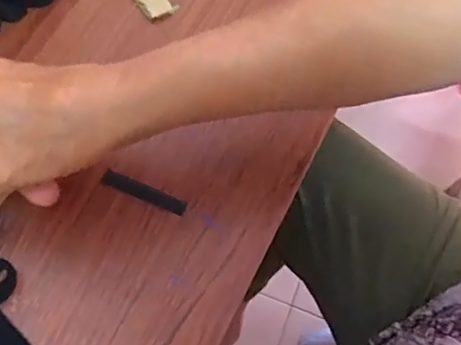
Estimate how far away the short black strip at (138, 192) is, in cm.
33.5
